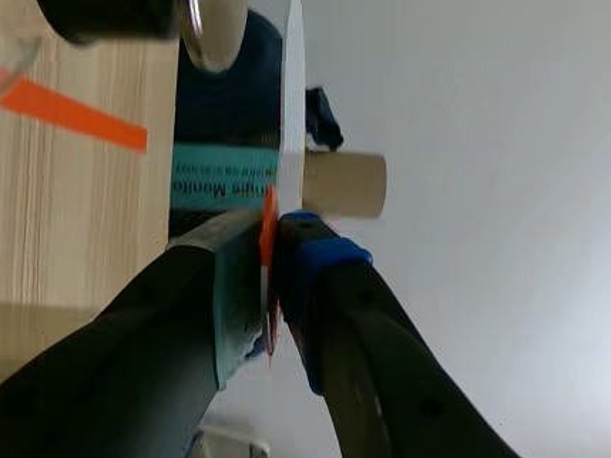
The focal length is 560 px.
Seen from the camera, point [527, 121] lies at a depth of one hundred six centimetres.
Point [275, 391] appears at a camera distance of one hundred ninety-two centimetres.
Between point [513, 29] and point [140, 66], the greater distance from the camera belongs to point [513, 29].
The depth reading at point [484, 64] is one hundred centimetres.
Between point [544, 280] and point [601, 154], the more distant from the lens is point [544, 280].
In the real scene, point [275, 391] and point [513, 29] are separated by one hundred forty-one centimetres, point to point.
